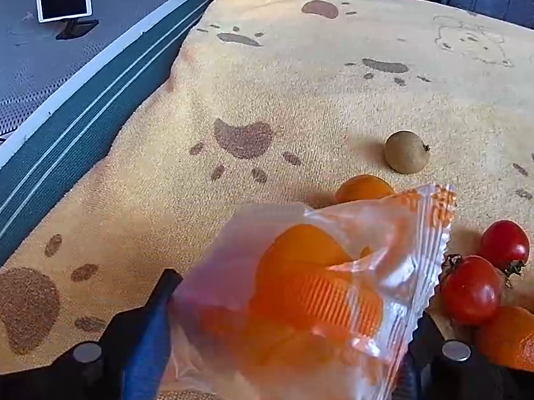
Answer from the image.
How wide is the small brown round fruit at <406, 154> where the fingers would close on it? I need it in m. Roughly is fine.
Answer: 0.03 m
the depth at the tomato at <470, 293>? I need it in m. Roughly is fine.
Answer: 0.14 m
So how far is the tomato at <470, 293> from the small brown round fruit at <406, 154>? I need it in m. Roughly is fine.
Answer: 0.11 m
